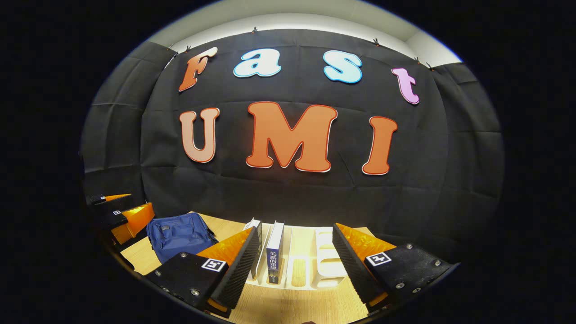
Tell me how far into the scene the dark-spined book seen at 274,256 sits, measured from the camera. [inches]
Its depth is about 11.0 inches.
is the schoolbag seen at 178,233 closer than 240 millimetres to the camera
no
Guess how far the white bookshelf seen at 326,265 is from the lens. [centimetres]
It's 31.1 centimetres away.
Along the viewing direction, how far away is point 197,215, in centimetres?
52.8 centimetres from the camera.
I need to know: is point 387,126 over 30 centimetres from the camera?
yes
